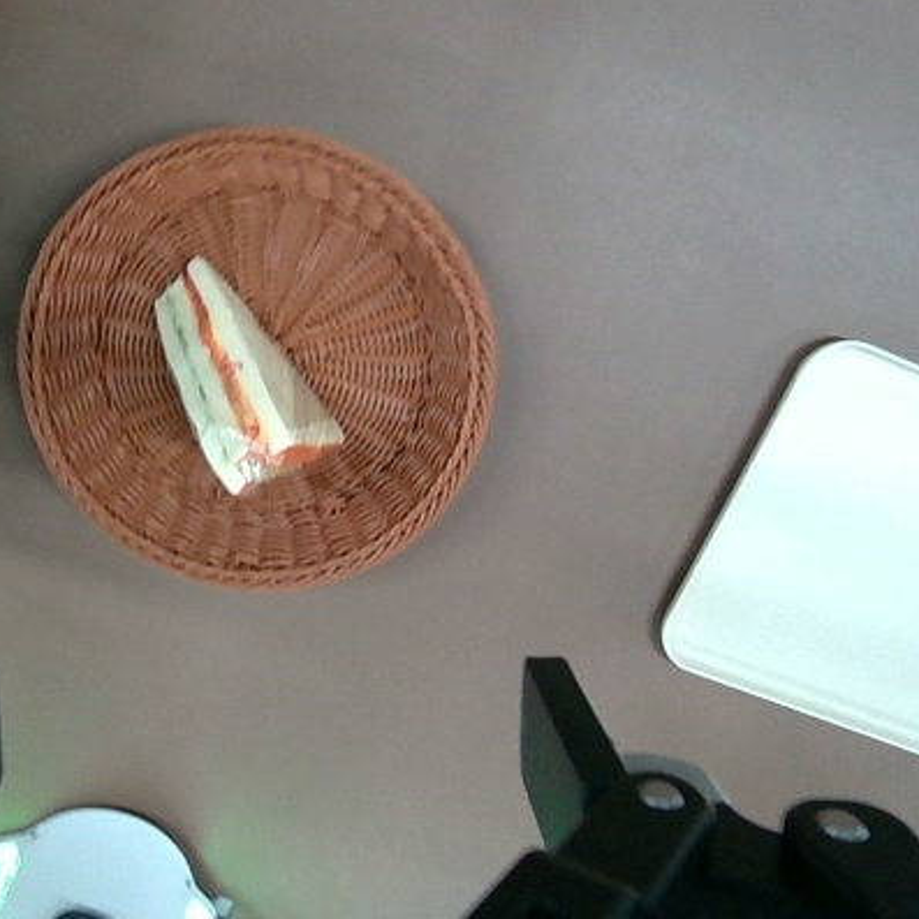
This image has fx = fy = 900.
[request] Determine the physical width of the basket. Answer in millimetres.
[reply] About 292 mm, judging by the image.
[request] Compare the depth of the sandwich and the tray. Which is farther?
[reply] The farther one is the tray.
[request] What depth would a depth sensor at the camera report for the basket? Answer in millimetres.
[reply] Roughly 577 mm from the viewpoint.
